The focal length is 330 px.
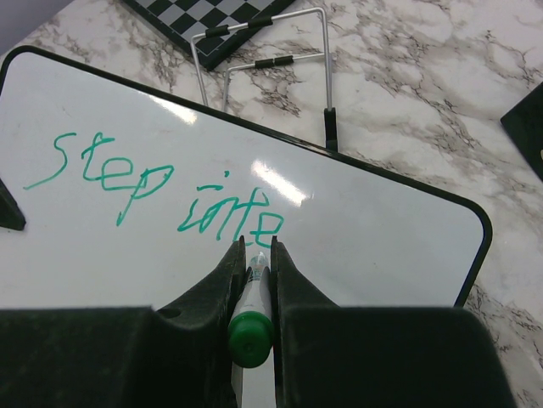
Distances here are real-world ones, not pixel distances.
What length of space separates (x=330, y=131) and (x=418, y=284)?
201mm

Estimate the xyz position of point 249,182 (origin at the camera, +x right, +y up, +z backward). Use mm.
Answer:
(-20, 19, -271)

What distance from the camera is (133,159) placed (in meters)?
0.284

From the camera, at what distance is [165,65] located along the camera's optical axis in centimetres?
52.0

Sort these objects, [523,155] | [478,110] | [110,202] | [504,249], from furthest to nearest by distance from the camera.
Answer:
[478,110], [523,155], [504,249], [110,202]

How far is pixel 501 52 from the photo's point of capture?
40.6 centimetres

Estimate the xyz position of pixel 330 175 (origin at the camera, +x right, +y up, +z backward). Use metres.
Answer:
(0.045, 0.024, -0.264)

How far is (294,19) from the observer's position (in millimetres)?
498

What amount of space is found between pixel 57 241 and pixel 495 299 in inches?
15.73

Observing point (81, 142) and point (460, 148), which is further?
point (460, 148)

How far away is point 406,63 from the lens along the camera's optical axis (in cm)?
42.7

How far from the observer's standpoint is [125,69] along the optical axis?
1.760 ft

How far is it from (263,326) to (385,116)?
1.251ft

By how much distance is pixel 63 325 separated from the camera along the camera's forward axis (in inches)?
1.32

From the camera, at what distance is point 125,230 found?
0.911 feet

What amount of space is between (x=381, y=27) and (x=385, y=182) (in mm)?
311

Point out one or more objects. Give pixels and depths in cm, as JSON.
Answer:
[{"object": "marker", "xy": [251, 317], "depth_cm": 7.8}]

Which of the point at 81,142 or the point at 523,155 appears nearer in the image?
the point at 81,142
